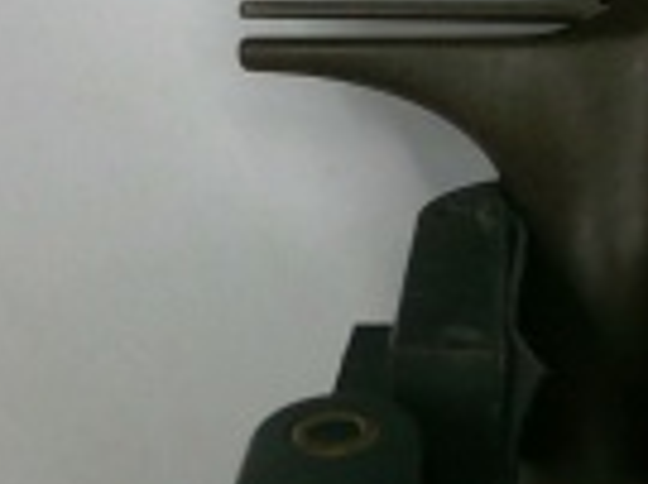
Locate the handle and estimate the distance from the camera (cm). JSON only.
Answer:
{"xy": [607, 213], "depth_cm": 7.8}

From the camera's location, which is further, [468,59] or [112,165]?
[112,165]

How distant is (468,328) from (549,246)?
14mm

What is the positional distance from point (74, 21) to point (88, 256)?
0.085 feet

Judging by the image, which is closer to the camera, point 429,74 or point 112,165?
point 429,74

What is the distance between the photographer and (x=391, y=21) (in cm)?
8.2

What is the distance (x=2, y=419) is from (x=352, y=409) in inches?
2.62

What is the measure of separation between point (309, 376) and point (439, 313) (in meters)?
0.049

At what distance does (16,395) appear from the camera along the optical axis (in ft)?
0.409

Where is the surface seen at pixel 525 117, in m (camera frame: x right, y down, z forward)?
(0.016, -0.010, 0.079)

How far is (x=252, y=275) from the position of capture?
120 millimetres

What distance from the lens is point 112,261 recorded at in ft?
0.400

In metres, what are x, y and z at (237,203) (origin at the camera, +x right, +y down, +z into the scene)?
(-0.009, -0.004, 0.119)

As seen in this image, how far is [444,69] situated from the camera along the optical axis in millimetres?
80

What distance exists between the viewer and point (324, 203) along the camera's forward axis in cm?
11.8

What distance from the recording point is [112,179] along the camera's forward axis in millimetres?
121

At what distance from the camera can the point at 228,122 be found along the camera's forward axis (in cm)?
11.8
